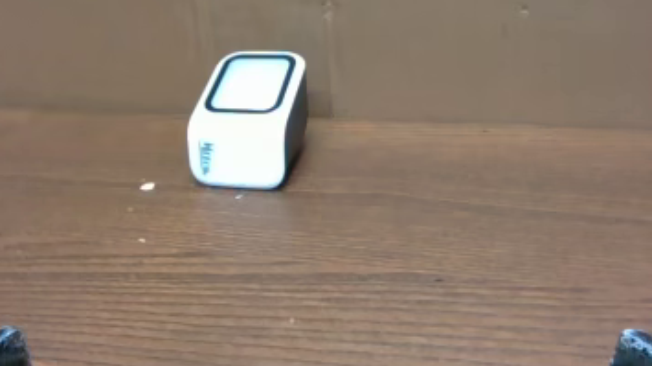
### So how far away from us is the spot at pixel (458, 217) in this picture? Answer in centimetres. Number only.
47.3

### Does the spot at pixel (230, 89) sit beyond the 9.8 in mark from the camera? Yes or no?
Yes.

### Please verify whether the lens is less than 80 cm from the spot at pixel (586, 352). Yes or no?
Yes.

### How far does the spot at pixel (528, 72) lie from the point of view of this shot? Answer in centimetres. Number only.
59.9

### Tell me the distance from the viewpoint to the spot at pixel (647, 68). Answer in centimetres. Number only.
57.0

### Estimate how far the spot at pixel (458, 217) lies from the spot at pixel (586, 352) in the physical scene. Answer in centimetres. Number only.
15.1

